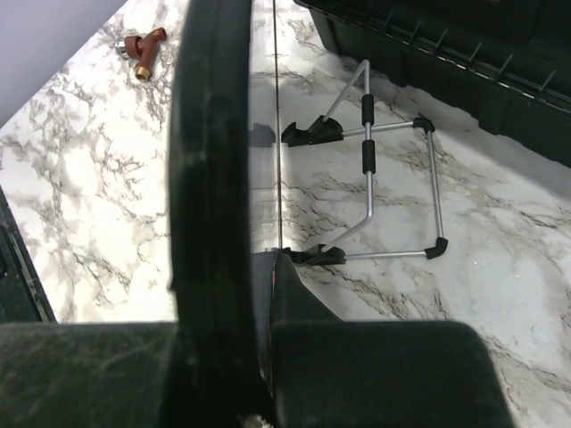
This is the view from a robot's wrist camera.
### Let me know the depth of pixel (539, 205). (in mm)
~319 millimeters.

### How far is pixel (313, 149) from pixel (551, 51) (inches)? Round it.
~10 inches.

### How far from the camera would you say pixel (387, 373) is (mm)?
~38 millimeters.

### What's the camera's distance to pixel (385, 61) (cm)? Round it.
~39 centimeters.

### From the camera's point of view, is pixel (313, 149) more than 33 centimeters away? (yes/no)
Yes.

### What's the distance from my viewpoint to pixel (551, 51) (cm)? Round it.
~23 centimeters.

